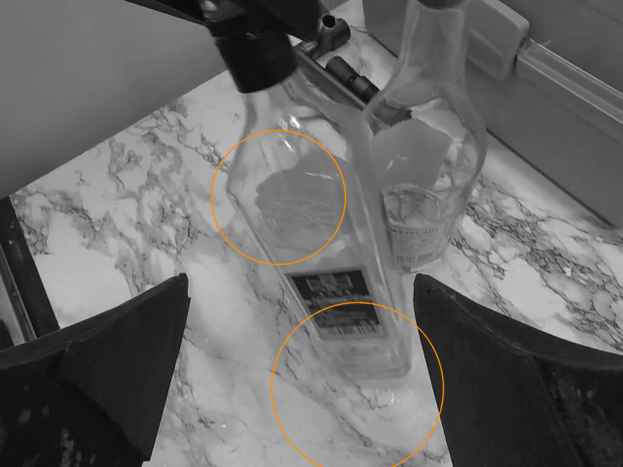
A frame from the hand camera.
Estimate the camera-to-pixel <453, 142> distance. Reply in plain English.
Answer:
Roughly 9 inches.
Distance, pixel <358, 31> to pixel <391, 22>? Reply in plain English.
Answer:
Close to 3 inches.
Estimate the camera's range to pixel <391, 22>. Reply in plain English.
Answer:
Estimated at 18 inches.
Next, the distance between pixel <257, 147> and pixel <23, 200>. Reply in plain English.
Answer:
Around 17 inches.
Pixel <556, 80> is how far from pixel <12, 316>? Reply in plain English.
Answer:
Best guess: 21 inches.
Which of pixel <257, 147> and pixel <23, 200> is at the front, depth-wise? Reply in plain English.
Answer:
That's pixel <257, 147>.
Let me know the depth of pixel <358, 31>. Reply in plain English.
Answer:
It's roughly 21 inches from the lens.
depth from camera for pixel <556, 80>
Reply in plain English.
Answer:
Approximately 12 inches.
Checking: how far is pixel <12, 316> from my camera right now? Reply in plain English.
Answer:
I'd estimate 15 inches.
